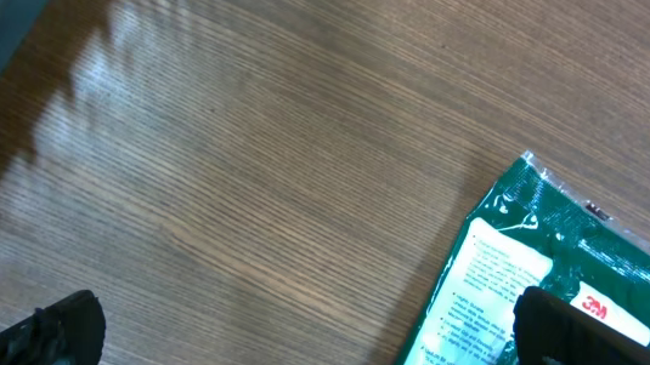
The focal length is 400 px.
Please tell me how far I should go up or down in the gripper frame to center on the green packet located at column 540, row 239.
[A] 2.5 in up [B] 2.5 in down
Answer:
B
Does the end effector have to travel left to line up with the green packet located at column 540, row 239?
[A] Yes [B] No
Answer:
B
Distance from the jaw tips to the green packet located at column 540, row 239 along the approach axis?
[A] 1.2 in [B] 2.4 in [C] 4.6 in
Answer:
C
